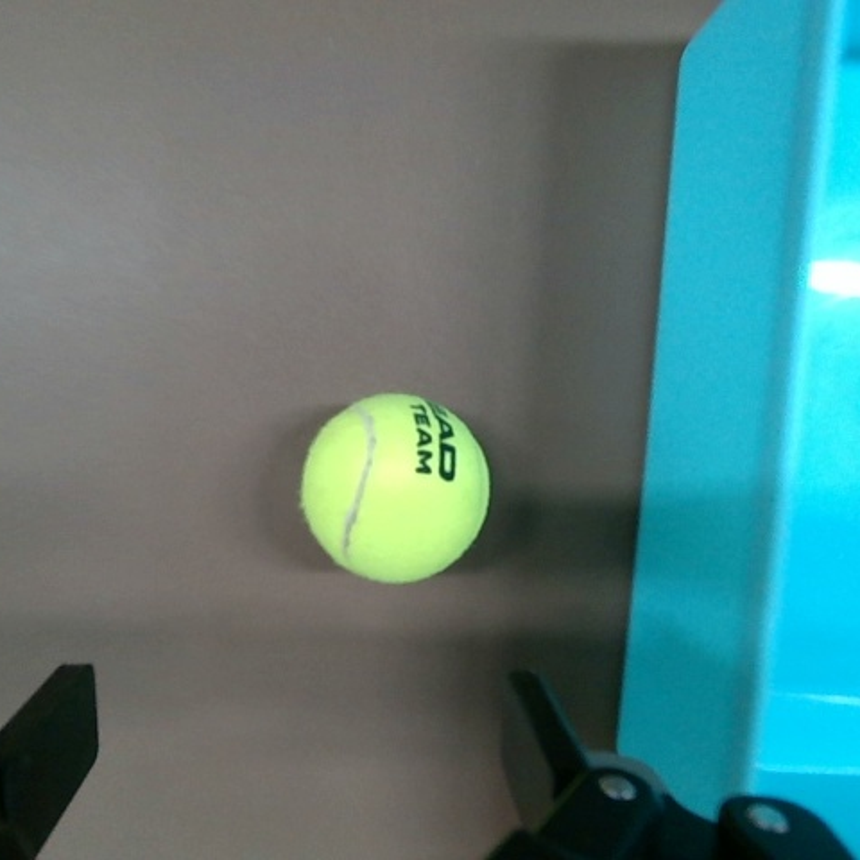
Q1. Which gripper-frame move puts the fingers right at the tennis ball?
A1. 2.6 cm right, 3.8 cm up and 7.0 cm forward to get there.

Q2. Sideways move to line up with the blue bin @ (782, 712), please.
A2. 20.0 cm right, roughly.

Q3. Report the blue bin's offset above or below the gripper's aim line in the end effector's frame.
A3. Nudge it 7.7 cm down.

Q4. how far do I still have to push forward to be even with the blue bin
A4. It's 12.5 cm.

